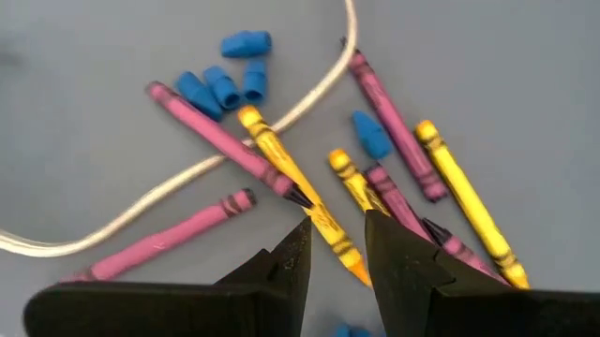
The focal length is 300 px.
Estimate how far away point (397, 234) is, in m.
0.084
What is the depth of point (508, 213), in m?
0.144
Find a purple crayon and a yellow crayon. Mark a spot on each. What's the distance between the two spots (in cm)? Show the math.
Purple crayon: pixel (240, 153), depth ≈ 12.5 cm
Yellow crayon: pixel (261, 132), depth ≈ 12.7 cm
Difference across the image ≈ 1.2 cm
Depth difference = 12.7 − 12.5 = 0.2 cm
Total distance = √(difference across the image² + depth difference²) = √(1.2² + 0.2²) = 1.2 cm
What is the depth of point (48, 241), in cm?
12.2
